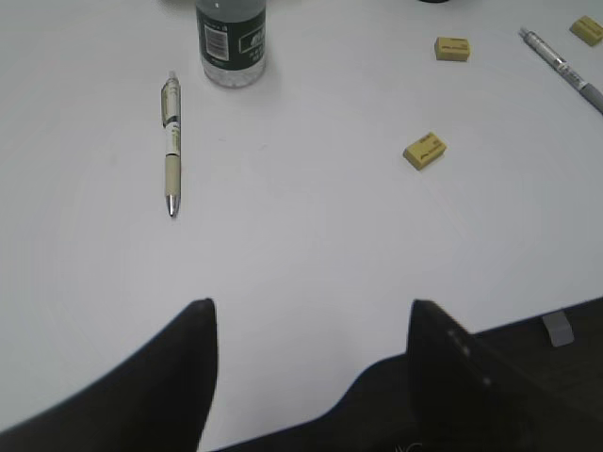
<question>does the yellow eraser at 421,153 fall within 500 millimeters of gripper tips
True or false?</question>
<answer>true</answer>
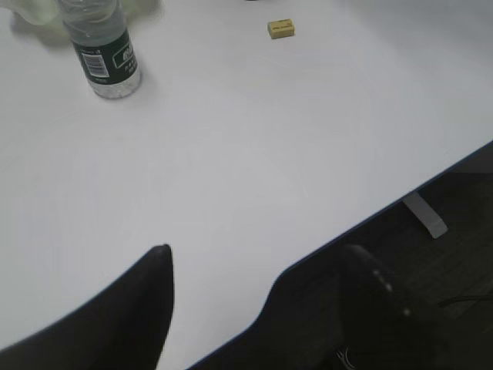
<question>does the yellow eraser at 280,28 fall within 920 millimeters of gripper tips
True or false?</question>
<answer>true</answer>
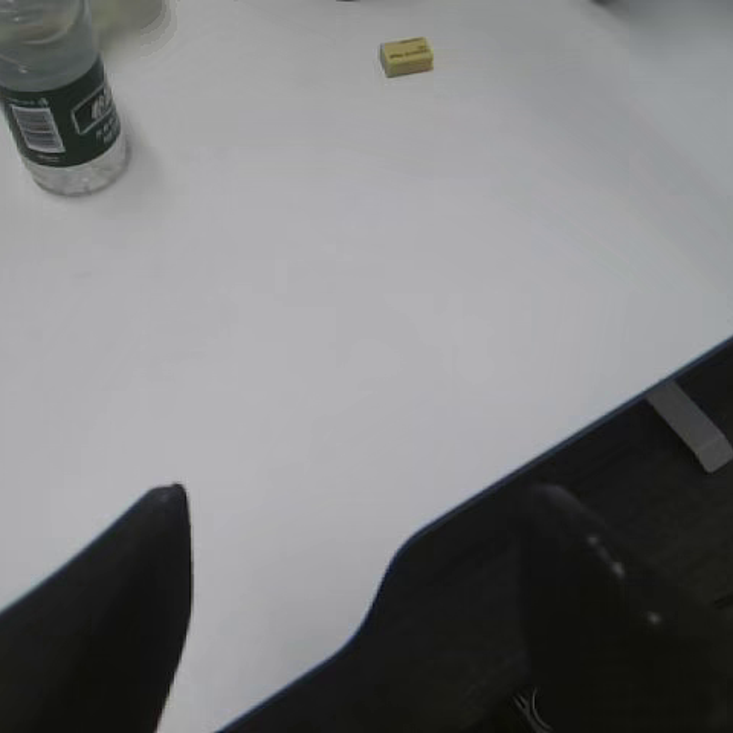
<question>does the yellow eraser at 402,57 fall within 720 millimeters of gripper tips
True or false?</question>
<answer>true</answer>
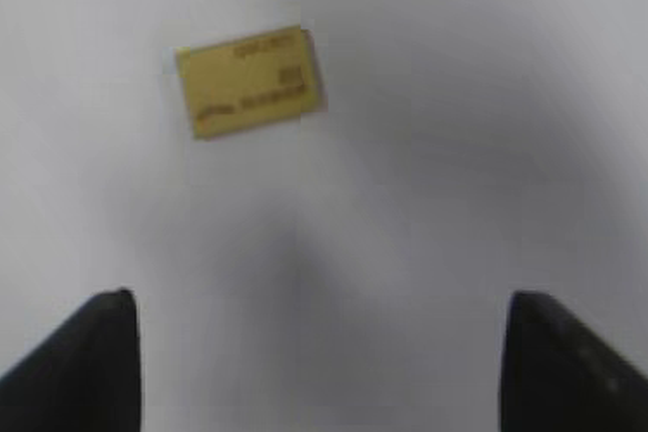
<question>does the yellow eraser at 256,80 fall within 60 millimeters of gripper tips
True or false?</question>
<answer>false</answer>
